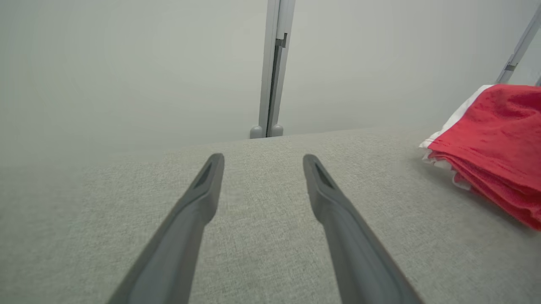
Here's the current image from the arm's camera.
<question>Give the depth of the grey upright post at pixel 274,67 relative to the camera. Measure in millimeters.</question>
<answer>579 millimeters</answer>
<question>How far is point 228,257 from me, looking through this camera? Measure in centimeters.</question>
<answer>15.7 centimeters</answer>
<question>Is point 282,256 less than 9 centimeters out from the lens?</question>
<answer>no</answer>
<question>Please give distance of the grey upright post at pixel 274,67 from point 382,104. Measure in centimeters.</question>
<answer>43.6 centimeters</answer>
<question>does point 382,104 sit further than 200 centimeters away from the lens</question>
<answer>no</answer>
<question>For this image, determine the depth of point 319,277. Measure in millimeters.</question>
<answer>149 millimeters</answer>
